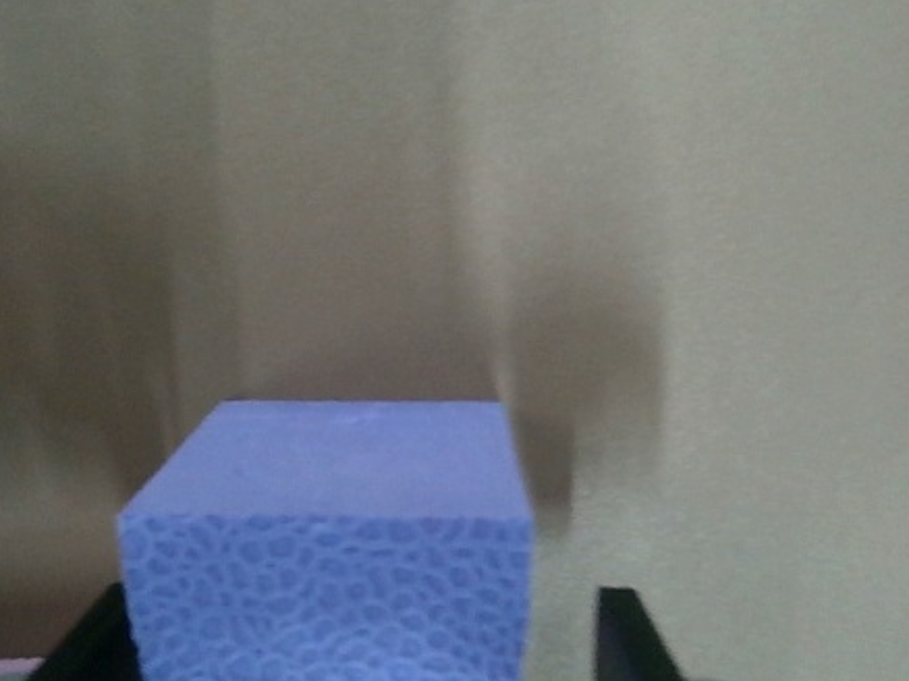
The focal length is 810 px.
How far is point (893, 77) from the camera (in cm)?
15.6
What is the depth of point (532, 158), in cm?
16.1
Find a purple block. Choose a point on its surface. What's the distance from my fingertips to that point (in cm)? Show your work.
Where the fingertips would meet: at (373, 636), depth: about 16.4 cm
Purple block: at (326, 557), depth: about 11.7 cm
Ahead = object depth - fingertip depth = 11.7 - 16.4 = -4.7 cm
Right of the fingertips: about -0.4 cm
Down from the fingertips: about -2.9 cm
Straight-line distance = sqrt(ahead^2 + right^2 + down^2) = sqrt((-4.7)^2 + (-0.4)^2 + (-2.9)^2) = 5.5 cm
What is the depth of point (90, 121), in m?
0.161
